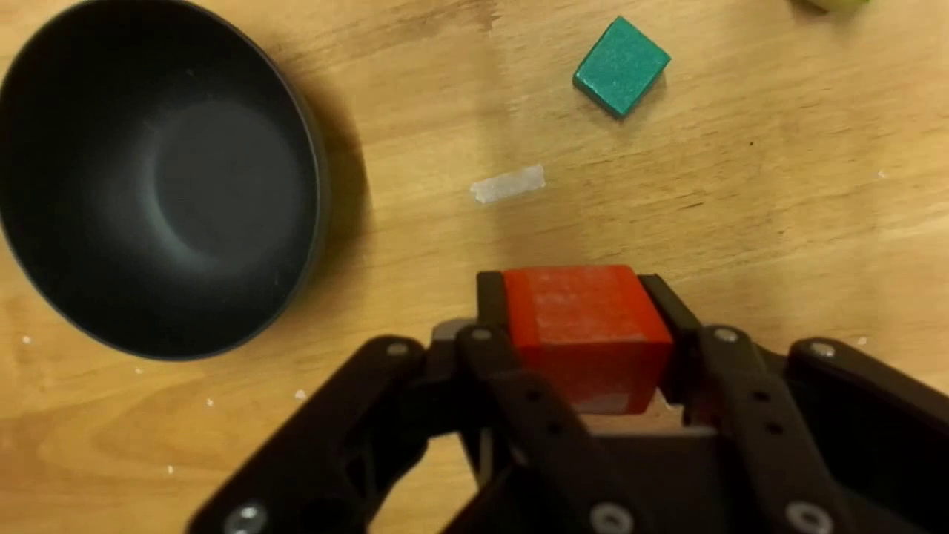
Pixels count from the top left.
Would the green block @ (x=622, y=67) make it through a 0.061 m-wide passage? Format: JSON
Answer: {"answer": true}
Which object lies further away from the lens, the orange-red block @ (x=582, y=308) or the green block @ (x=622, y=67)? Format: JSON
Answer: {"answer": "green block"}
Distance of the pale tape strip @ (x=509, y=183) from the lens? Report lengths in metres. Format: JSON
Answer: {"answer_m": 0.297}
